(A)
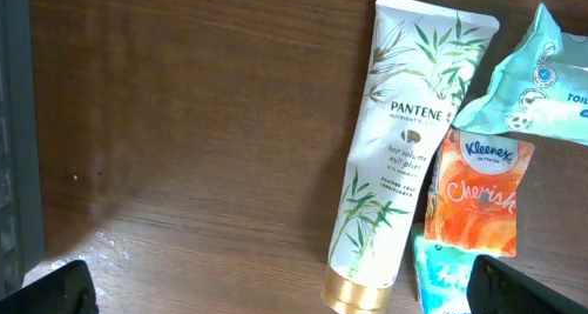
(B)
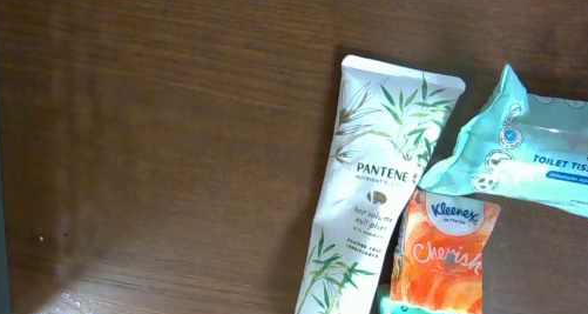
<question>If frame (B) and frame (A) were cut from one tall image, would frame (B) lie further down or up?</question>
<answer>up</answer>
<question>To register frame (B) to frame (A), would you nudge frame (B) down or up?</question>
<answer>up</answer>
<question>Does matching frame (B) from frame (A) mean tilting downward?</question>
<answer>no</answer>
